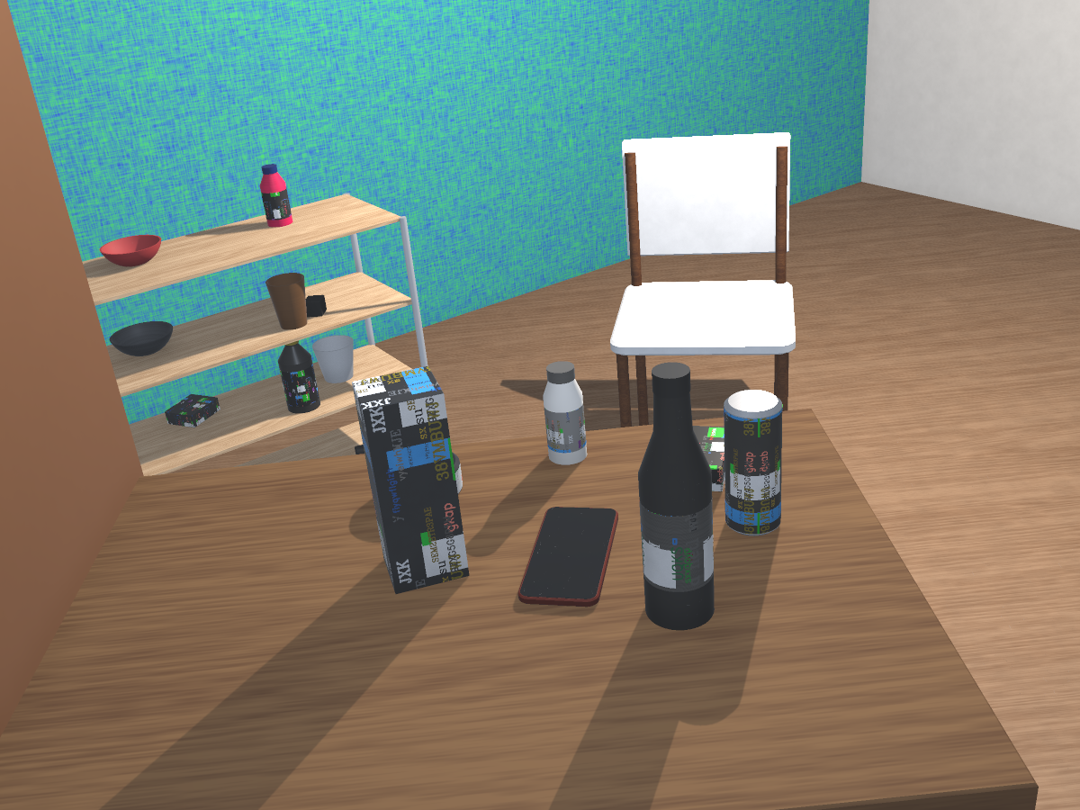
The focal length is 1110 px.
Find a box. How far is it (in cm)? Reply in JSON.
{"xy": [412, 477], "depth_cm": 98.0}
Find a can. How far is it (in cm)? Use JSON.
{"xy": [752, 462], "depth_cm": 101.9}
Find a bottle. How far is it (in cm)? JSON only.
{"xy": [676, 509], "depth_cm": 89.0}
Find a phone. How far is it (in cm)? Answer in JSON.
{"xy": [570, 557], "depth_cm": 104.1}
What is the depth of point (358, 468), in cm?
124.6
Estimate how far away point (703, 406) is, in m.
3.328
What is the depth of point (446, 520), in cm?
100.9
